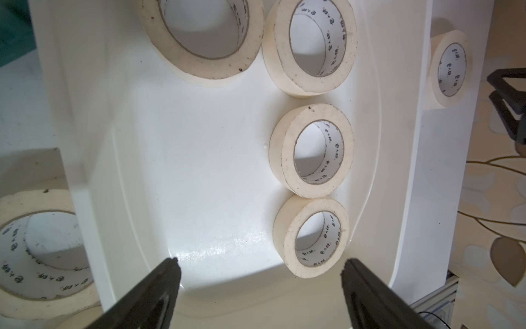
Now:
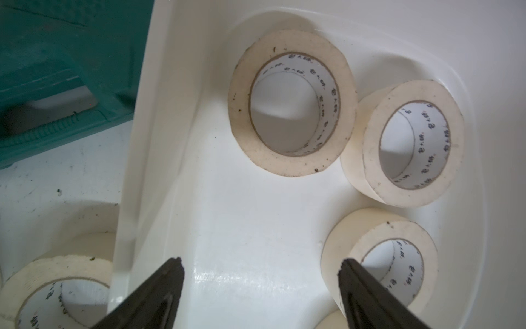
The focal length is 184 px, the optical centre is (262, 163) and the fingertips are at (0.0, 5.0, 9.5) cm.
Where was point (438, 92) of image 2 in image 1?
out of view
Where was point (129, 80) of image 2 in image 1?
out of view
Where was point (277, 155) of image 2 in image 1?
[202, 60]
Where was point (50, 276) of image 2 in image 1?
[5, 217]
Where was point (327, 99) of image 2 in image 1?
[238, 5]
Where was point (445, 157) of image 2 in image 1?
[344, 45]
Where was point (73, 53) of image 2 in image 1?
out of view
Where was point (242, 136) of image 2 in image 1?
[162, 44]
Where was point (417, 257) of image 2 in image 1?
[337, 133]
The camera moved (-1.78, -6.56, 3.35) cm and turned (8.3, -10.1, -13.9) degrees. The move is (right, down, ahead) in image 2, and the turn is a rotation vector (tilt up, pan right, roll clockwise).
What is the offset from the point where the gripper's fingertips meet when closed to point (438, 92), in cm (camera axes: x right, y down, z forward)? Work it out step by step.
Same point in image 1: out of view, so can't triangulate
Depth ≈ 17.4 cm
Right of the camera ≈ 16.7 cm
Down from the camera ≈ -6.3 cm
Offset = (right, down, depth) - fingertips = (16.7, -6.3, 17.4) - (0.0, 5.0, 9.5) = (16.7, -11.3, 7.9) cm
Is that point where the fingertips would close? no
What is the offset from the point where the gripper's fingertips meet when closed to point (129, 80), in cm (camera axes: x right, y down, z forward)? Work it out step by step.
Same point in image 1: out of view, so can't triangulate
Depth ≈ 12.2 cm
Right of the camera ≈ -8.8 cm
Down from the camera ≈ -5.2 cm
Offset = (right, down, depth) - fingertips = (-8.8, -5.2, 12.2) - (0.0, 5.0, 9.5) = (-8.8, -10.2, 2.7) cm
Is that point where the fingertips would close? no
